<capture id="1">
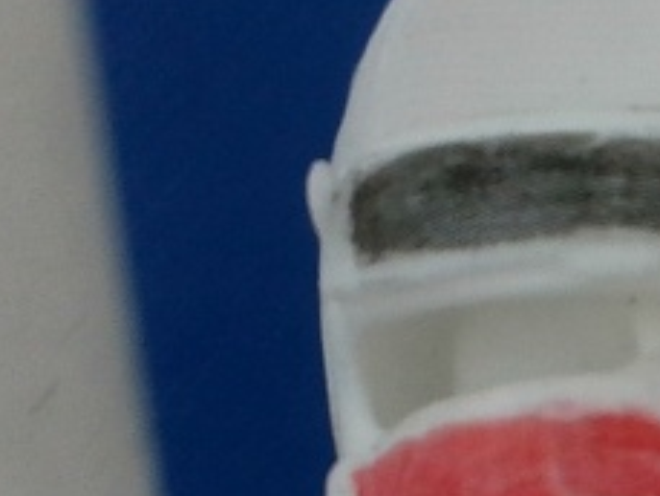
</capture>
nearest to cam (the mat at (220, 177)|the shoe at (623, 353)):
The shoe
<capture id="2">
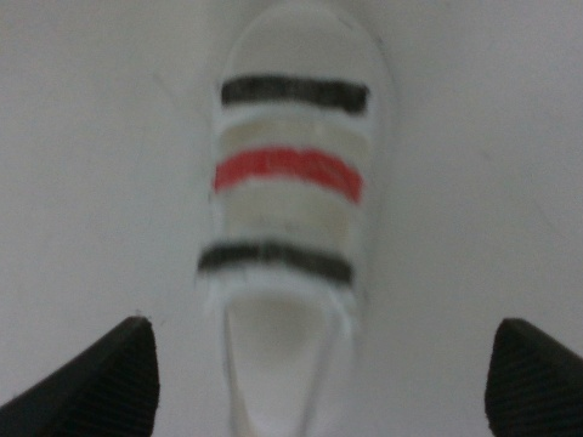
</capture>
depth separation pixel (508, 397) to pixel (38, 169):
3.1 inches
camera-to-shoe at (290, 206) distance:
6.5 inches
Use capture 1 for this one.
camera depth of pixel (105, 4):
5.7 inches
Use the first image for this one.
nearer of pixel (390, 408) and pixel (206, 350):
Pixel (390, 408)
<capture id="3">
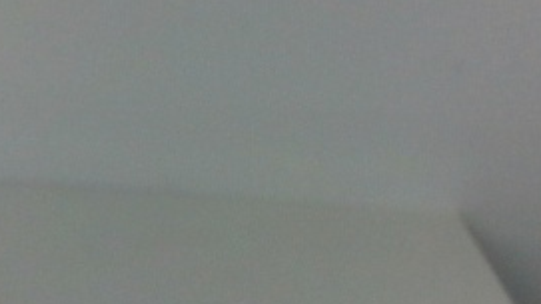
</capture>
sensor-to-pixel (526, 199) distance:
27.2 inches
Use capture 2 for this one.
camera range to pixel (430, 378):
6.9 inches
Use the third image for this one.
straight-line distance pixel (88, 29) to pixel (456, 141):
10.8 inches
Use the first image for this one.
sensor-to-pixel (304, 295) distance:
5.7 inches
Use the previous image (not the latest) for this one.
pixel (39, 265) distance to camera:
7.5 inches
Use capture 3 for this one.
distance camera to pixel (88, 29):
23.8 inches
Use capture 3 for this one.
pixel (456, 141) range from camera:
26.2 inches
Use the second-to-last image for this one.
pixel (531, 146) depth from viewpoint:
6.5 inches
